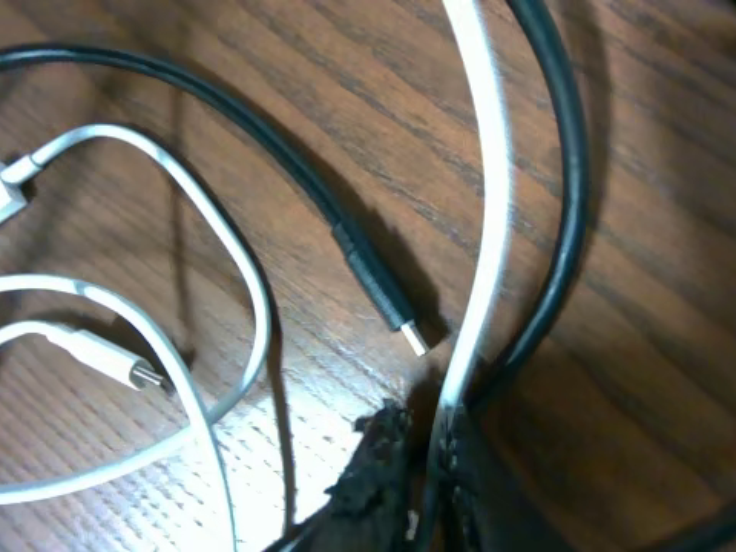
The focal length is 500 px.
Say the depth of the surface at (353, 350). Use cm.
10.8 cm.
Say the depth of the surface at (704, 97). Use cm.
9.6 cm.
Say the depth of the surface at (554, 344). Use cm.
9.8 cm.
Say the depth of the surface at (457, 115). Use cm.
10.7 cm.
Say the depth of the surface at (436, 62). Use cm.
11.0 cm.
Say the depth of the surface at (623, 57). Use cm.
10.0 cm.
